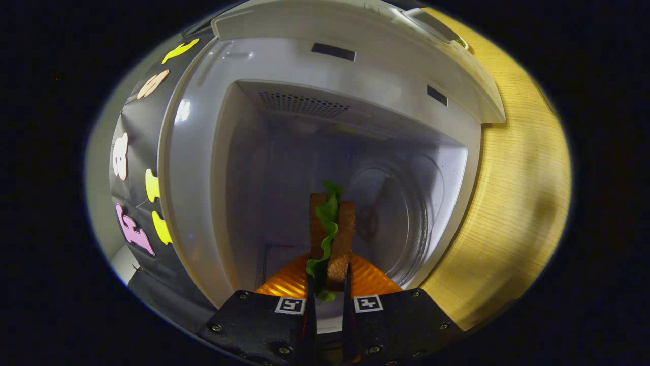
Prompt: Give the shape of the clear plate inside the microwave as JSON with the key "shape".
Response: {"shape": "round"}

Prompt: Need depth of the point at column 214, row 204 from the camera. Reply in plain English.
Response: The point at column 214, row 204 sits about 65 mm away.

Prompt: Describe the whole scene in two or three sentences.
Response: A gripper with orange fingers holds a sandwich-like item, with brown slices and a wavy green leaf, in front of an open microwave. A round, clear plate sits inside the microwave, and a light wood-coloured surface is on the right. Colourful letter shapes are stuck to a dark surface on the left.

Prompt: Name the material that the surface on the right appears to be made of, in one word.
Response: Wood

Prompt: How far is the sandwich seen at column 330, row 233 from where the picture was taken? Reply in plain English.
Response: About 105 mm from the camera.

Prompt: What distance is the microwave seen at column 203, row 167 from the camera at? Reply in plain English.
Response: 55 mm, roughly.

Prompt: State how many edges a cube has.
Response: Twelve edges

